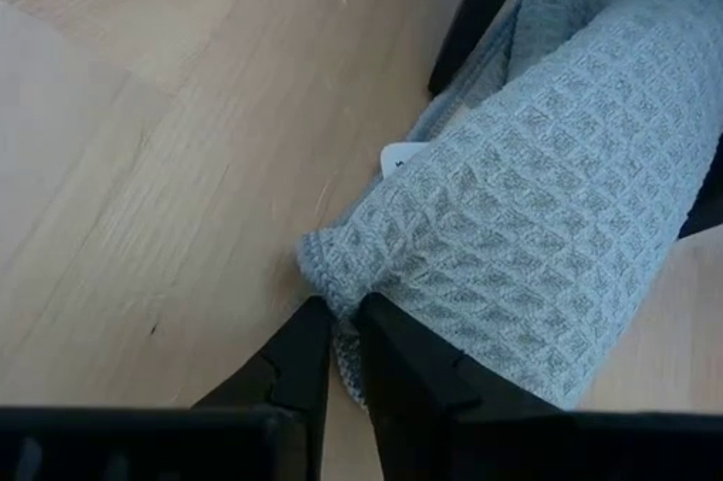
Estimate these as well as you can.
In image space, the end effector points at the light grey towel at (x=512, y=234) after moving up.
The light grey towel at (x=512, y=234) is positioned to the gripper's right.
